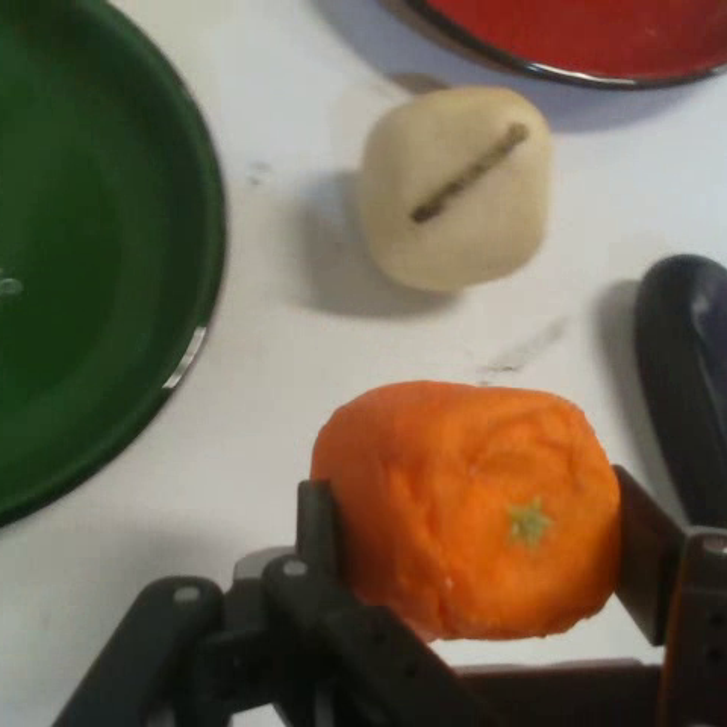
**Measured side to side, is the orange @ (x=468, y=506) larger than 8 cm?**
no

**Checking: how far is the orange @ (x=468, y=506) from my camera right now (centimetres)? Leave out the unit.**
15.3

